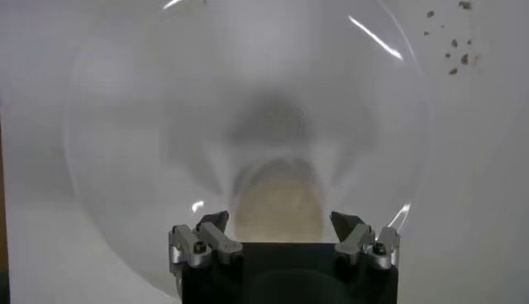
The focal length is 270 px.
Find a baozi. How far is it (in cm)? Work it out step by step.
Location: (277, 202)
Edge pixels: (237, 209), (321, 209)
Apparent size = 321 - 237 = 84 px
Real size ≈ 8.1 cm
Distance = focal length × real size / apparent size = 270 × 8.1 / 84 = 26.0 cm
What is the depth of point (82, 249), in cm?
24.5
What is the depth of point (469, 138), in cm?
28.6
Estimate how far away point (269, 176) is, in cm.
26.1
